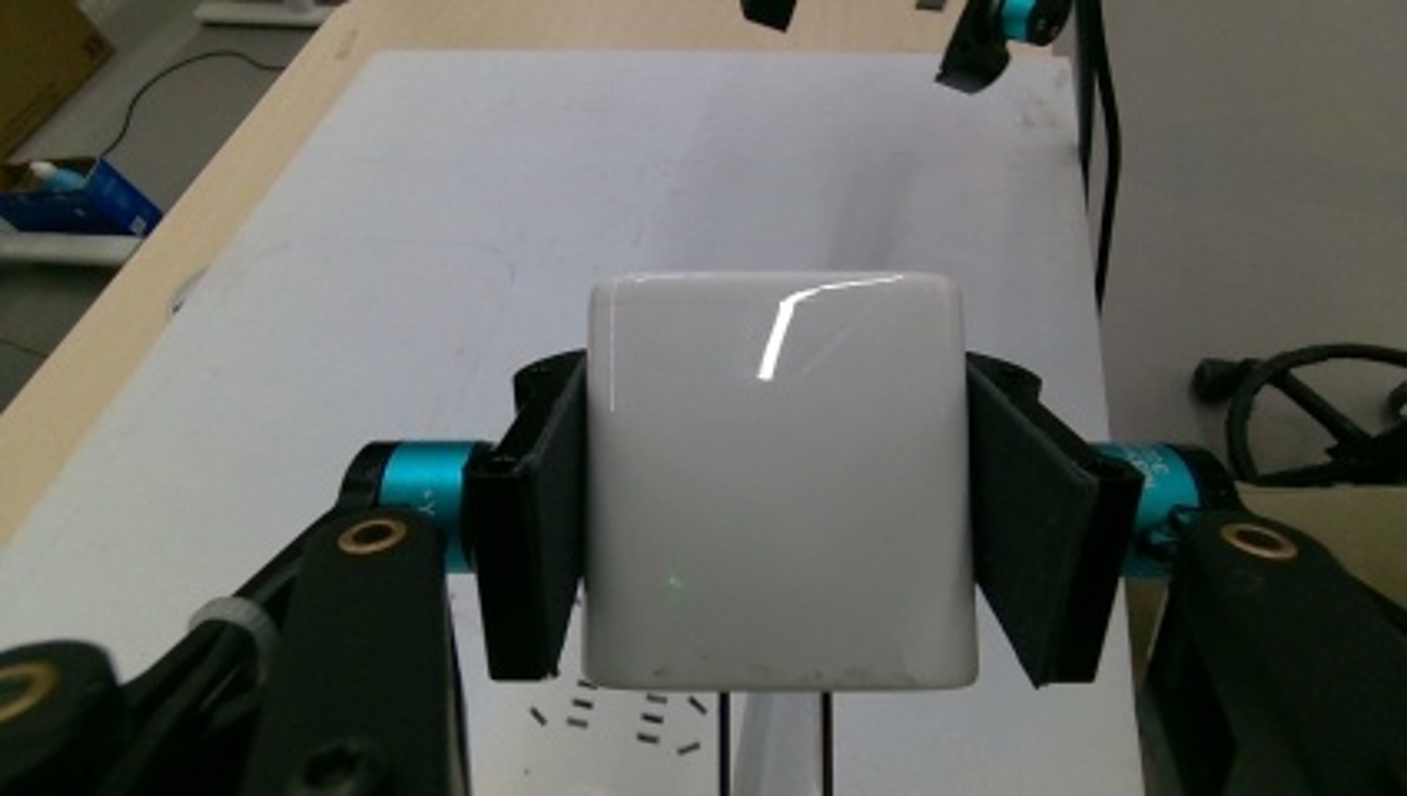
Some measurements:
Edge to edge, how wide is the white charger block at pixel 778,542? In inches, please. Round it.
2

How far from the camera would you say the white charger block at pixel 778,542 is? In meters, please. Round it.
0.08

